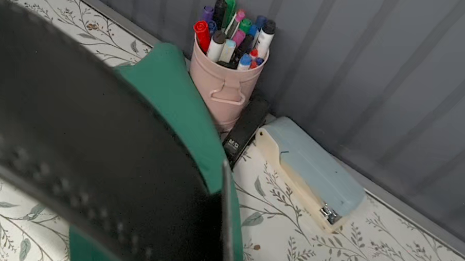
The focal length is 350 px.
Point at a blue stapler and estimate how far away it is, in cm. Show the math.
Location: (326, 188)
Edge pixels: (264, 125), (349, 215)
Size in pixels = sqrt((349 - 264)^2 + (215 - 125)^2) = 124 px
Real size ≈ 14.3 cm
Distance = focal length * real size / size in pixels = 350 * 14.3 / 124 = 40.4 cm
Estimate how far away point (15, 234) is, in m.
0.362
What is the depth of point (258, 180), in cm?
45.6
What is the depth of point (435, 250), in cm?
44.8
